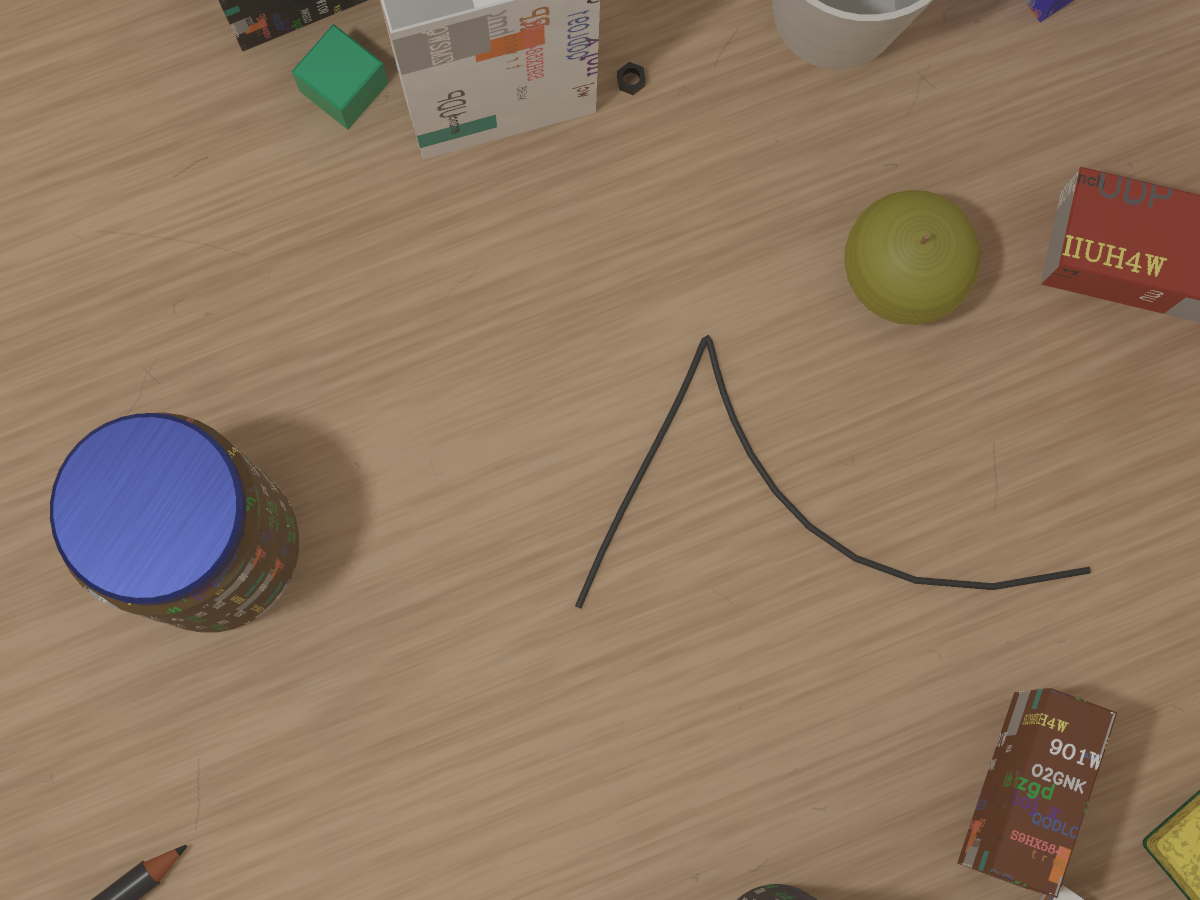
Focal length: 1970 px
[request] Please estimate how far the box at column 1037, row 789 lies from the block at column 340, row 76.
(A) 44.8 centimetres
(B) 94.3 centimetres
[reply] (A) 44.8 centimetres
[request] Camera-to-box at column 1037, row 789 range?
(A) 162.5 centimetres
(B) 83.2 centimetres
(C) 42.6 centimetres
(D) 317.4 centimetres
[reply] (B) 83.2 centimetres
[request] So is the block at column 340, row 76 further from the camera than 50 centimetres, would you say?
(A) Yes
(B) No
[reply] (A) Yes
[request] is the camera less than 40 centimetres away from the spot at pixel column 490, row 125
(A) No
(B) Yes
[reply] (A) No
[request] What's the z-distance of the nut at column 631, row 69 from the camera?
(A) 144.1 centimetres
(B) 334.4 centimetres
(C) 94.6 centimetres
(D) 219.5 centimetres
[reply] (C) 94.6 centimetres
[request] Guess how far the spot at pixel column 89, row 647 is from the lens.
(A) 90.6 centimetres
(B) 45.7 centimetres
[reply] (A) 90.6 centimetres
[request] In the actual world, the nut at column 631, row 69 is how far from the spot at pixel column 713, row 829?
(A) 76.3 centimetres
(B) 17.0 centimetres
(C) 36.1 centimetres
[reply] (C) 36.1 centimetres
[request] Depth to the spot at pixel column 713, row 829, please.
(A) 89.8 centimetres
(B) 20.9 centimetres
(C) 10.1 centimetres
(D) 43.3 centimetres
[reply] (A) 89.8 centimetres
